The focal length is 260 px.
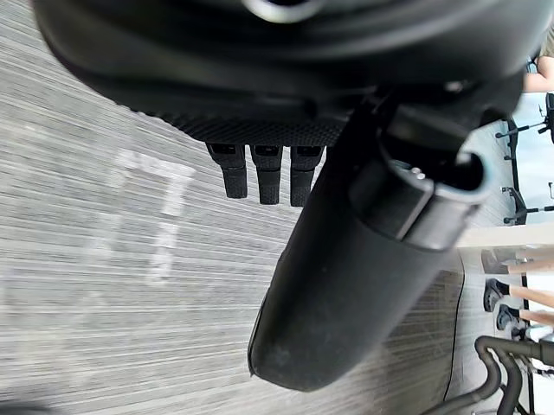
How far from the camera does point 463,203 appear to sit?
49mm

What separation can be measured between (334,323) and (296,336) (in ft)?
0.04

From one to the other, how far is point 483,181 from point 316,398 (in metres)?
1.04

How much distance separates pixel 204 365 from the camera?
665mm

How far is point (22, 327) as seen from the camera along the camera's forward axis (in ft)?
1.50

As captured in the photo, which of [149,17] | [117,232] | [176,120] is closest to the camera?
[149,17]

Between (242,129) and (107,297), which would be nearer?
(242,129)

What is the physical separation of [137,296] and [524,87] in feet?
2.26

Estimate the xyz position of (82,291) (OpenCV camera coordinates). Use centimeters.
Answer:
(-42.1, 14.6, 52.1)

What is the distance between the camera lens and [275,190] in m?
0.17

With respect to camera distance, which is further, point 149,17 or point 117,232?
point 117,232

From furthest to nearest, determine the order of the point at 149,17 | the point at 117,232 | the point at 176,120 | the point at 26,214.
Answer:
the point at 117,232, the point at 26,214, the point at 176,120, the point at 149,17

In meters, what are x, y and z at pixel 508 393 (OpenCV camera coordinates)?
(0.762, 0.604, 0.873)

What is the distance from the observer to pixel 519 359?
0.90 meters

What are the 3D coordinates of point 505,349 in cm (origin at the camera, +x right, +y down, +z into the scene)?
(78.4, 46.9, 91.9)

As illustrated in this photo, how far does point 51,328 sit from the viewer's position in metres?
0.48

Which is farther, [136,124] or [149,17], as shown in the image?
[136,124]

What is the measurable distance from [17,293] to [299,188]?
0.60 meters

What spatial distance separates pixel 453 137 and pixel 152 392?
0.76 m

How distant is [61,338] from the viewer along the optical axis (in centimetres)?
49.4

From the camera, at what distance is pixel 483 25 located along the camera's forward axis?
1.50 inches

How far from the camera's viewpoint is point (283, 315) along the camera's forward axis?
7.1cm

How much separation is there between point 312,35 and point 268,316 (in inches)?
2.71
